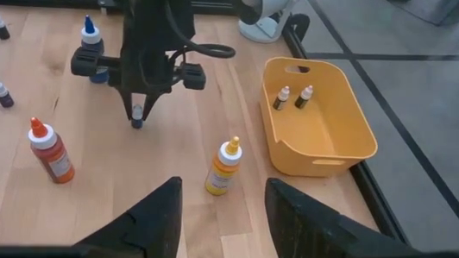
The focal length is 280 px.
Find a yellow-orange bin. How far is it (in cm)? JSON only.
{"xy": [320, 136], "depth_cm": 49.6}
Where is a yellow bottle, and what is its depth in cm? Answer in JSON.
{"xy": [224, 169], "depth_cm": 35.1}
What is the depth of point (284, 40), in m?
0.662
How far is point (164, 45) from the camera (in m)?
0.314
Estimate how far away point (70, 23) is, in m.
0.590
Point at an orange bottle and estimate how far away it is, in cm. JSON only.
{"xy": [47, 145], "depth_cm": 32.2}
